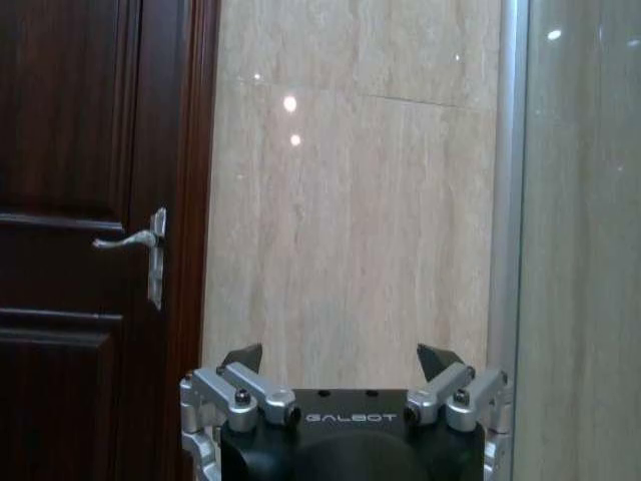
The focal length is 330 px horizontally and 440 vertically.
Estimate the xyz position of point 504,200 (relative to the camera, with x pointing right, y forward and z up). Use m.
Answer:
(0.339, 0.608, 0.062)

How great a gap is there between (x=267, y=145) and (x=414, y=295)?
1.129ft

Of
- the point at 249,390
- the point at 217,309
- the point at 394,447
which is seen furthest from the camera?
the point at 217,309

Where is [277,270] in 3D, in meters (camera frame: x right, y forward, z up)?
(-0.085, 0.590, -0.034)

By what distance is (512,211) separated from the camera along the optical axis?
597mm

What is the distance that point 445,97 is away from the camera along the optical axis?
0.620m

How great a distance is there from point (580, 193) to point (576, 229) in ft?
0.179

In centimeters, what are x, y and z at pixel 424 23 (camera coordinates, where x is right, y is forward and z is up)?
(19.1, 61.9, 31.9)

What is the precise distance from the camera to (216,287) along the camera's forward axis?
58.0 centimetres

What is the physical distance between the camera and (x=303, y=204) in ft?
1.953

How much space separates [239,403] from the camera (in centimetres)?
13.2

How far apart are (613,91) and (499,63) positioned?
0.785ft

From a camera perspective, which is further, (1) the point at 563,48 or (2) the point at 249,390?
(1) the point at 563,48

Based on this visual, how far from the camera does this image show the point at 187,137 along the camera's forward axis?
565 millimetres

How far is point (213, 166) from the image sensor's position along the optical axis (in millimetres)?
582

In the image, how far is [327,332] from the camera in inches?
23.47

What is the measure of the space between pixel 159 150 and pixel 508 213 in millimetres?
700

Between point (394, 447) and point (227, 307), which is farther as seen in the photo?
point (227, 307)

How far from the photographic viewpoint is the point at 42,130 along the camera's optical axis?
66.0 centimetres

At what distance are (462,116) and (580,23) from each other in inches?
10.85

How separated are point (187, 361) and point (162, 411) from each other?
3.14 inches

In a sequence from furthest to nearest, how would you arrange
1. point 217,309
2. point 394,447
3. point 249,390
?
1. point 217,309
2. point 249,390
3. point 394,447
